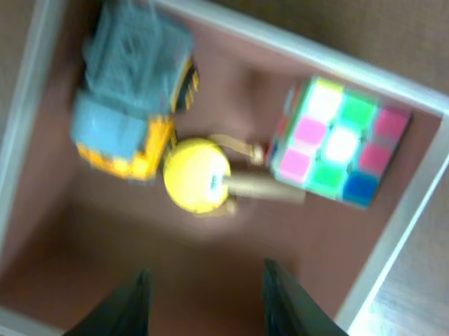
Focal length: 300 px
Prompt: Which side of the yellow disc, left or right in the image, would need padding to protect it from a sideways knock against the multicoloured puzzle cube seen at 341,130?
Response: right

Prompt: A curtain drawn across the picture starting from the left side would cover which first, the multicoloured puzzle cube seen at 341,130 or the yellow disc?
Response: the yellow disc

